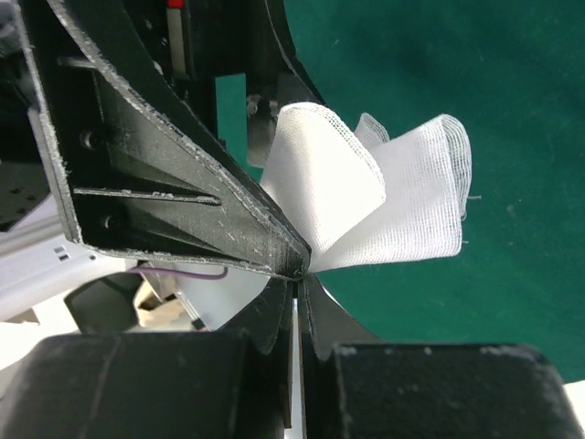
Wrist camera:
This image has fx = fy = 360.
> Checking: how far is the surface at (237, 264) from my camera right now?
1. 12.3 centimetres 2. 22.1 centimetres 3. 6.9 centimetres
1
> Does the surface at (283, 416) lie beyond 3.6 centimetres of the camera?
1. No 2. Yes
2
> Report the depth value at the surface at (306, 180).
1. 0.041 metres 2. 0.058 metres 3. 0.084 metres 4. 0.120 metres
4
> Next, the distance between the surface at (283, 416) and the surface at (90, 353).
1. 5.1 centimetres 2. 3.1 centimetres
1
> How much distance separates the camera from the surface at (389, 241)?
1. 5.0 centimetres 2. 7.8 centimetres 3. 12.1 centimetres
3
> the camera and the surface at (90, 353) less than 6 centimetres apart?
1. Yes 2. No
1
